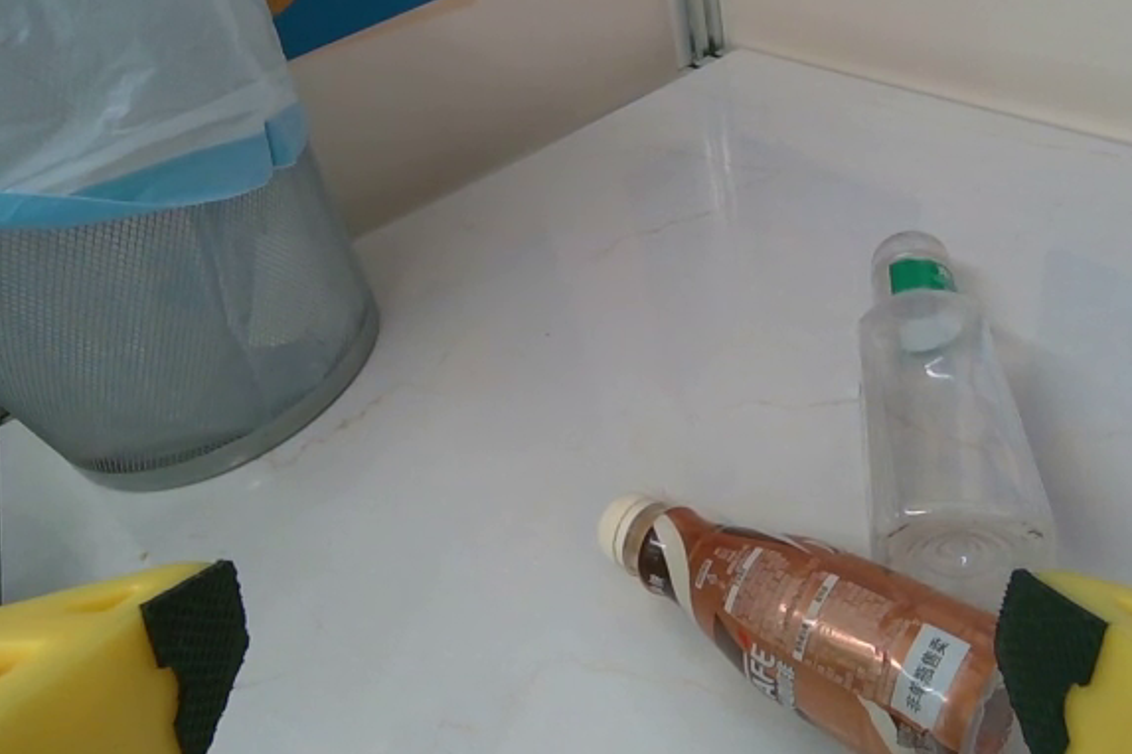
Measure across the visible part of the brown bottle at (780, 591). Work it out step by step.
Physical span ≈ 15.8 cm
Opposite edges: (632, 495), (1006, 739)
Span in the image = √((1006 - 632)² + (739 - 495)²) = 447 px
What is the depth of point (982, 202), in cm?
49.9
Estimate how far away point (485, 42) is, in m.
0.71
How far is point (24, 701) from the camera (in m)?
0.06
